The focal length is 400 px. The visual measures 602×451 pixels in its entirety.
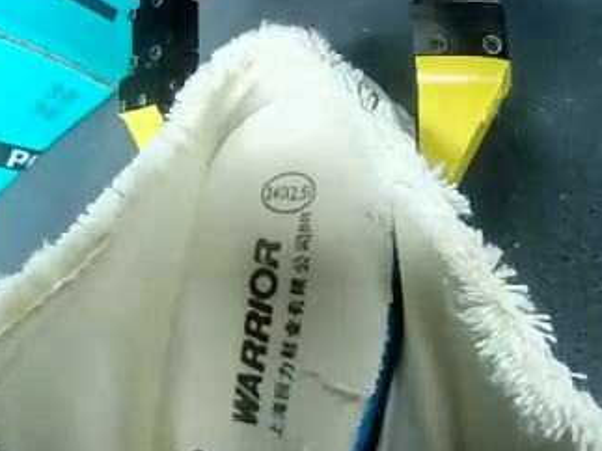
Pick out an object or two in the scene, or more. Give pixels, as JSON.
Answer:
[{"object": "white shoe", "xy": [550, 418]}, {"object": "insole", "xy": [259, 299]}]

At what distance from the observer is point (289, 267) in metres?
0.106

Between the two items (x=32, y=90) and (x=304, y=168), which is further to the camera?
(x=32, y=90)

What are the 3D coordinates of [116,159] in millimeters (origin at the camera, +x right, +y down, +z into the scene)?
(-97, -40, 194)

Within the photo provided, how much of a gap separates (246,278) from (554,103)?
0.108m

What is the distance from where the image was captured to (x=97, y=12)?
227 millimetres

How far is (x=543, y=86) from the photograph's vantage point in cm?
10.2

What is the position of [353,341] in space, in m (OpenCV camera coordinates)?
(0.013, 0.029, 0.095)

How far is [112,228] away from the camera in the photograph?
0.316ft

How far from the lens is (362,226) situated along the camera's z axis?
103 mm

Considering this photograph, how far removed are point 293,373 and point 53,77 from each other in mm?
242

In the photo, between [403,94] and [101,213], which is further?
[403,94]

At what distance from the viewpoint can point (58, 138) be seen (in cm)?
24.9

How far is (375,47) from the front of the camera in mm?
134

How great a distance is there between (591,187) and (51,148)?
314 millimetres

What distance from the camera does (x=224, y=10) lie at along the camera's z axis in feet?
0.610

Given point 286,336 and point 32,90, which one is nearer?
point 286,336

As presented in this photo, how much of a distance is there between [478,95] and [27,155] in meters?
0.358
